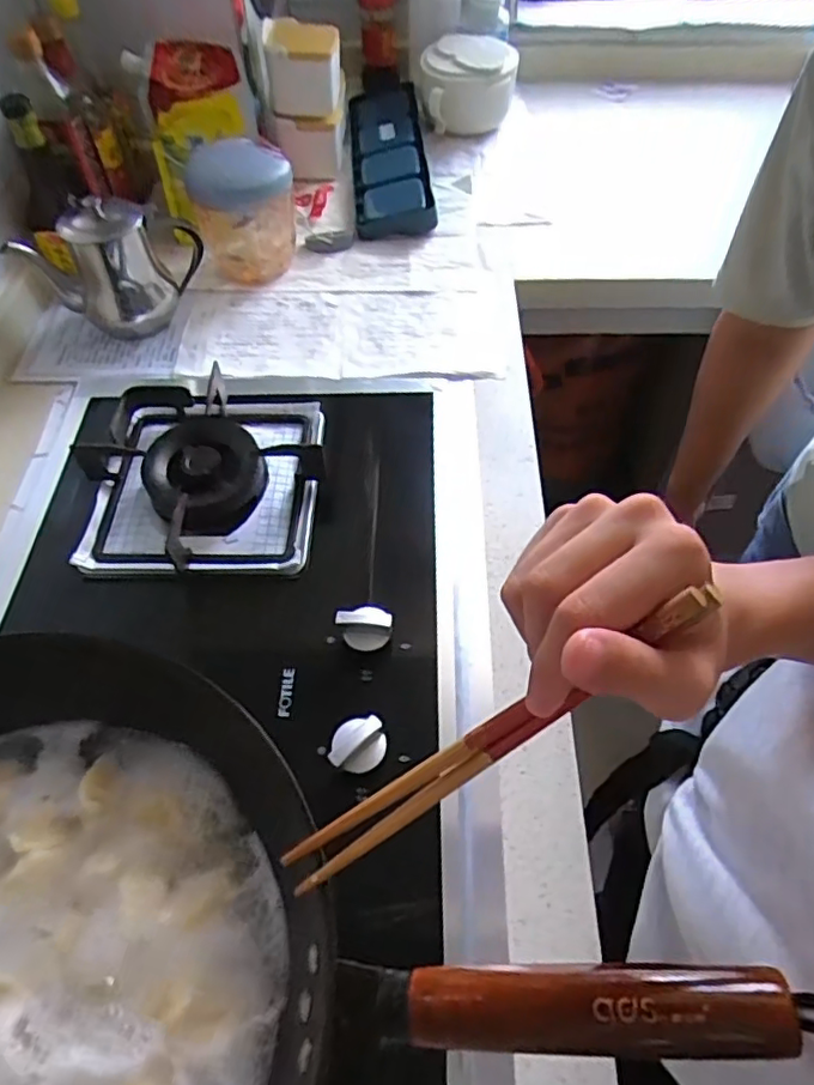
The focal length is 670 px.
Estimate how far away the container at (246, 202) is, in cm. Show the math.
Opposite edges: (241, 137), (241, 285)
True size: about 18.2 cm
Apparent size = 285 - 137 = 148 px
Distance from the camera = focal length * true size / apparent size = 670 * 18.2 / 148 = 82.4 cm
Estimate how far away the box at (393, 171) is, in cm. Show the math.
Opposite edges: (388, 87), (399, 236)
True size: about 22.3 cm
Apparent size = sqrt((399 - 388)^2 + (236 - 87)^2) = 149 px
Distance from the camera = focal length * true size / apparent size = 670 * 22.3 / 149 = 100.3 cm
